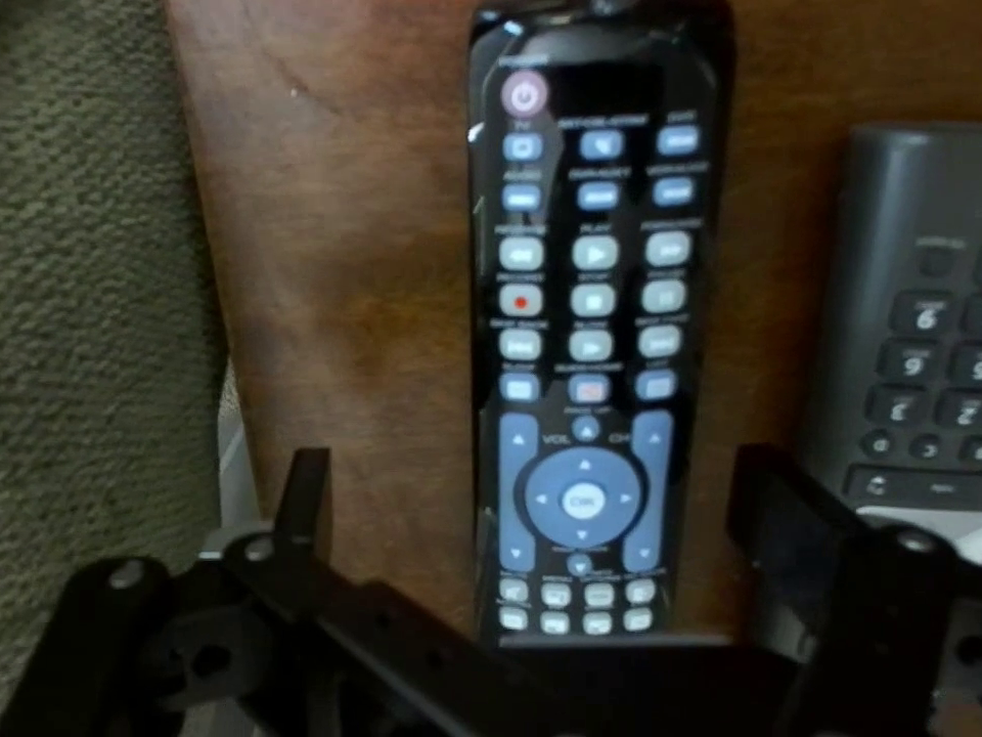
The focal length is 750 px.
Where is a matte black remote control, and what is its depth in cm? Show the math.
Position in the image: (600, 75)
Edges: (474, 323), (700, 323)
Apparent size = 700 - 474 = 226 px
Physical size: about 4.5 cm
Depth = focal length * physical size / apparent size = 750 * 4.5 / 226 = 14.9 cm
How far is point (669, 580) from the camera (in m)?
0.178
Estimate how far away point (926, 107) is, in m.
0.157
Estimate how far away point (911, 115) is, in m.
0.158
